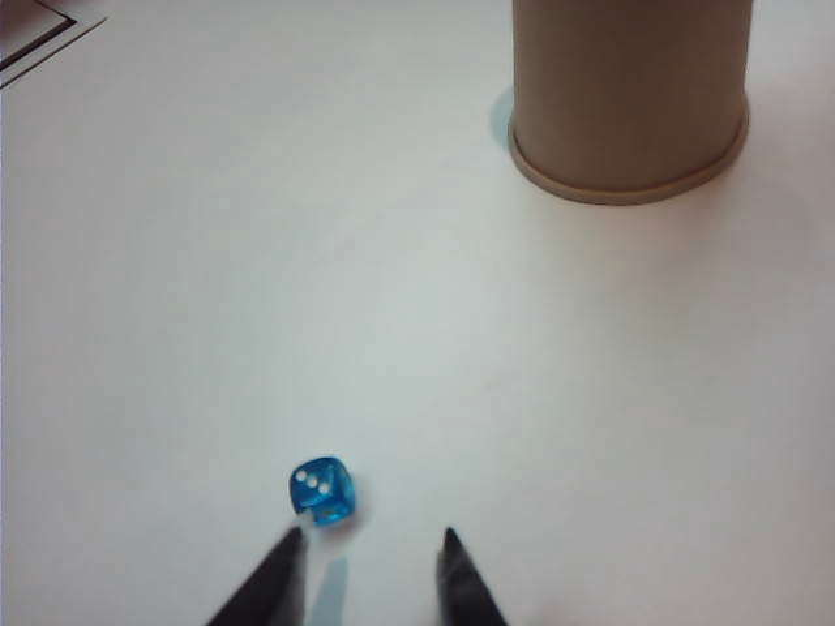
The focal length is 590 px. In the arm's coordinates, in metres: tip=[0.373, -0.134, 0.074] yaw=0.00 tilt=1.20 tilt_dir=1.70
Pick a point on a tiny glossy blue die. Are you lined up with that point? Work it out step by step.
Tiny glossy blue die: pixel (322, 491)
Going straight down, the gripper lands at: (439, 607)
Error right in the picture: about -0.022 m
Error up in the picture: about 0.021 m
Picture right, in the arm's axes = (cos(yaw), sin(yaw)) = (cos(0.00), sin(0.00)) = (1.000, 0.000)
Picture up, in the arm's axes = (-sin(yaw), cos(yaw)) = (0.000, 1.000)
Move = error right * picture right + error up * picture up = -0.022 * (1.000, 0.000) + 0.021 * (0.000, 1.000) = (-0.022, 0.021) m
New position = tip + move = (0.373, -0.134) + (-0.022, 0.021) = (0.351, -0.113) m
Distance to move = sqrt((-0.022)^2 + 0.021^2) = 0.030 m
Lined up (within 0.02 m)? 0.030 >= 0.02, so no
